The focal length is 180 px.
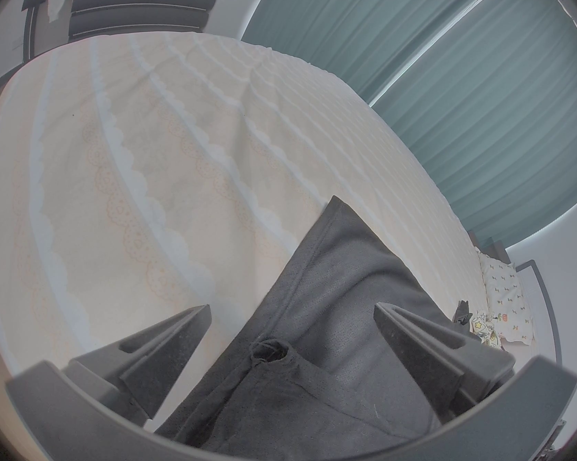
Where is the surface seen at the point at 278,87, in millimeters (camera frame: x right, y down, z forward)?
(-22, -299, 309)

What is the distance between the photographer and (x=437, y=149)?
1034 millimetres

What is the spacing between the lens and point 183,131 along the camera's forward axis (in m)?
0.146

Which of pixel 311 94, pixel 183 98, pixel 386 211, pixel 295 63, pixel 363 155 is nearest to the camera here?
pixel 183 98

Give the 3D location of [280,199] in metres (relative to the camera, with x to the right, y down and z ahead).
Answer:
(-0.008, -0.030, 0.172)

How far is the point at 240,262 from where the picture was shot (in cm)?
12.5

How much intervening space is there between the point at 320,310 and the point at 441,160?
160.3 cm

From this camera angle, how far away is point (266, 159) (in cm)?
18.8

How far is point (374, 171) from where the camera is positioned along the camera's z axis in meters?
0.346

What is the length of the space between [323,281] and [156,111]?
23.7cm

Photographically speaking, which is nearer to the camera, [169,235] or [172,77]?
[169,235]

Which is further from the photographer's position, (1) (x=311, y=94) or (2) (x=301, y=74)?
(2) (x=301, y=74)

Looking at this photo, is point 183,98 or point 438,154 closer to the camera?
point 183,98

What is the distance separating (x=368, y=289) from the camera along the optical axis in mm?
168

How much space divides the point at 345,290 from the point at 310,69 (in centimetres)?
88.5

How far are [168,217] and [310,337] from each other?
13.3cm

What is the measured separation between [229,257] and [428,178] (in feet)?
3.729

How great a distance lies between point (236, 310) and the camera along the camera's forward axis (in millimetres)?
110

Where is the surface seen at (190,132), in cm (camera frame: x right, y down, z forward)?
(-9.9, -9.6, 15.0)

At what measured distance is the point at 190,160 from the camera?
0.138 meters

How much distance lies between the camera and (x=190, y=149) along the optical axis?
0.466 feet

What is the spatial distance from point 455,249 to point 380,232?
563 mm

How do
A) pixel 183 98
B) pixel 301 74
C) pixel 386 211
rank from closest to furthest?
pixel 183 98, pixel 386 211, pixel 301 74
